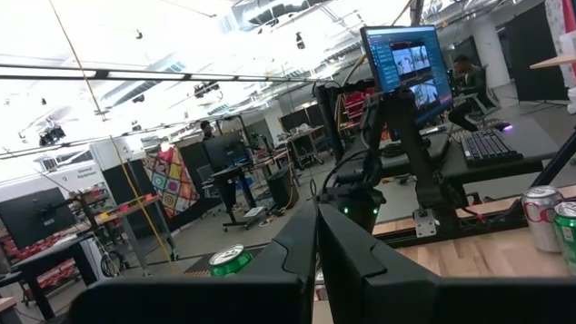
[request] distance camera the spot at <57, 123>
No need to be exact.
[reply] ~4.62 m
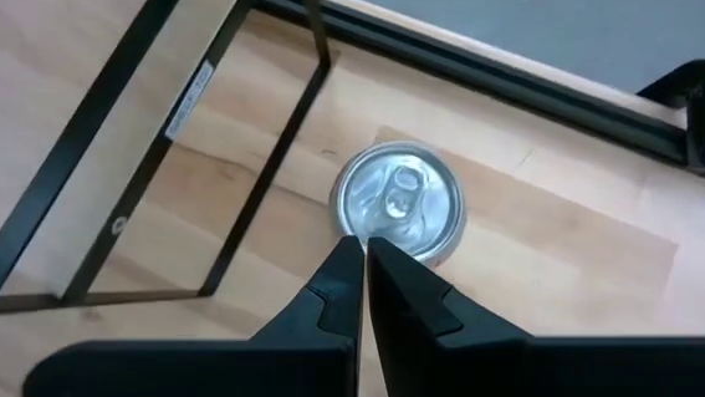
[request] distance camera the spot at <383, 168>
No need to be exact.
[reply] ~0.18 m
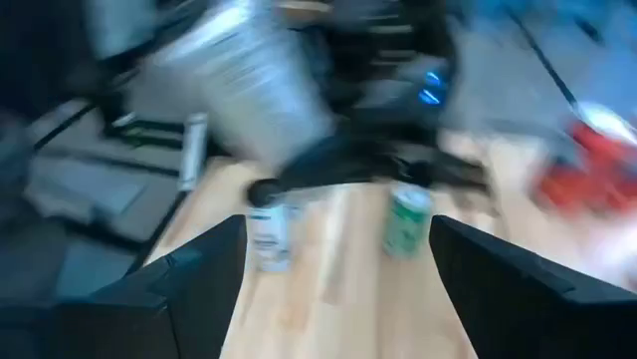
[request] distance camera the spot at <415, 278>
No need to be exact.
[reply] ~0.50 m
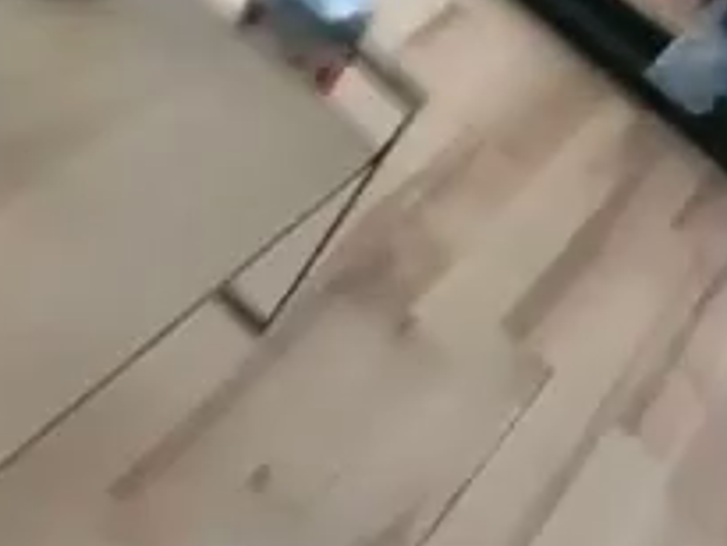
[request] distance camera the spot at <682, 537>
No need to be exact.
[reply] ~0.67 m
